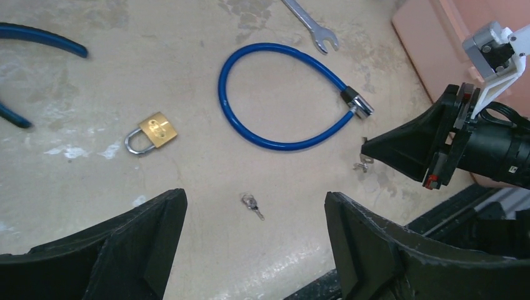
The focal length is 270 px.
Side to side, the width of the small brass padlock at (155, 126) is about 3.5 centimetres.
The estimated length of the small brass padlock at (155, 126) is 5.7 centimetres.
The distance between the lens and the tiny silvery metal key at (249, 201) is 35.8 centimetres.
